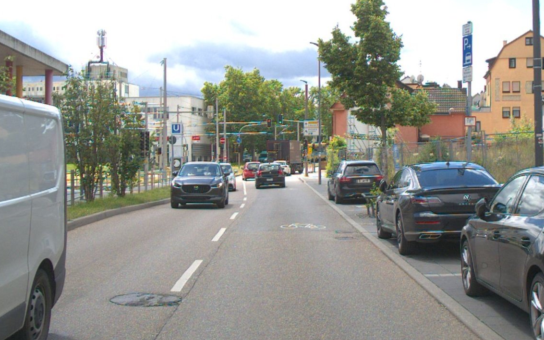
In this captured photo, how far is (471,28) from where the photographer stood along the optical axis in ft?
53.1

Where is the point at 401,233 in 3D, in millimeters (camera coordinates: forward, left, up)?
(12855, -2149, -1010)

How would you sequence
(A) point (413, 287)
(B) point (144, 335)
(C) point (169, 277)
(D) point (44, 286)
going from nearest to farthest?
(D) point (44, 286) < (B) point (144, 335) < (A) point (413, 287) < (C) point (169, 277)

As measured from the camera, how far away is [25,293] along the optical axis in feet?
18.2

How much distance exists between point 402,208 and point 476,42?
5.02m

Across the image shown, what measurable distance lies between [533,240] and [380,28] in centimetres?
1408

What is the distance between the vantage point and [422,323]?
24.4ft

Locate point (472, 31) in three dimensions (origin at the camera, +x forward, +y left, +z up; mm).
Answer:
(16185, -4225, 2785)

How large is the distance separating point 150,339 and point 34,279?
1.49 m

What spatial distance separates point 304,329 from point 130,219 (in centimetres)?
1257

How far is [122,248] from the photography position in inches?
528

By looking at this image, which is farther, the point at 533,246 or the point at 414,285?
the point at 414,285

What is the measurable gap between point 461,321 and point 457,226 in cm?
418

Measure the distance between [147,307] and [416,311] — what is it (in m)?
2.86

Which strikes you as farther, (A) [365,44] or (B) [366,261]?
(A) [365,44]

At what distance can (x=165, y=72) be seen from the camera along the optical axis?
67.9 meters

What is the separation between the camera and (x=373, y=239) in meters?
15.1

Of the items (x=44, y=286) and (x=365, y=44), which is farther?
(x=365, y=44)

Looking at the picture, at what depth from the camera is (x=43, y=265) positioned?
5.97 m

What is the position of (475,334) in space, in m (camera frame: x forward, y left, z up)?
(6.99, -1.84, -1.42)

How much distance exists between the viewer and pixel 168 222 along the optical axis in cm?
1897

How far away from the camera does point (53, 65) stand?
2847 centimetres

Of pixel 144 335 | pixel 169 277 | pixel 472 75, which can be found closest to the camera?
pixel 144 335
